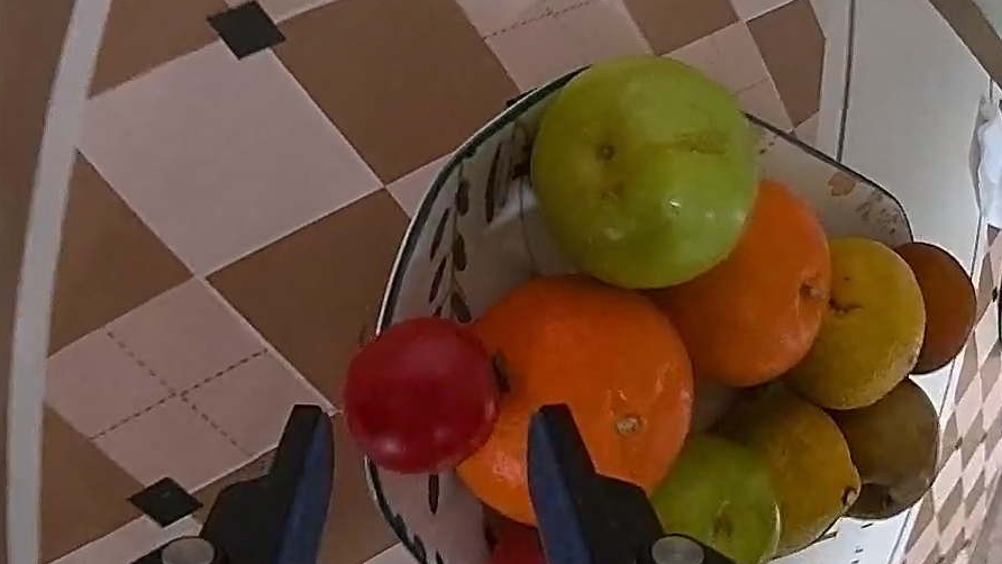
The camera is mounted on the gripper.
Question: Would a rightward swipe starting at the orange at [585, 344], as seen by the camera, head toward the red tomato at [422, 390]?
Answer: no

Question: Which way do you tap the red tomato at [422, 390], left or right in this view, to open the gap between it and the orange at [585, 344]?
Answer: left

